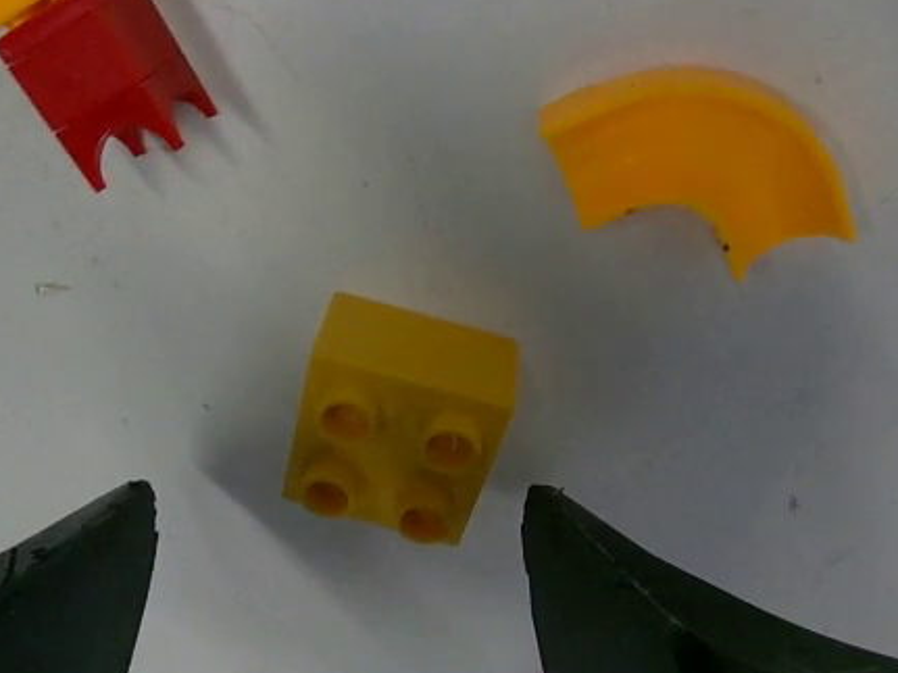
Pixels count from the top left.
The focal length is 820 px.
In this shot, the vertical image direction of the yellow brick near <411, 394> with respect to the red plastic brick near <94, 59> is down.
In the image, the sideways direction away from the red plastic brick near <94, 59> for the gripper is right.
The gripper lines up with the yellow brick near <411, 394> by moving to the right.
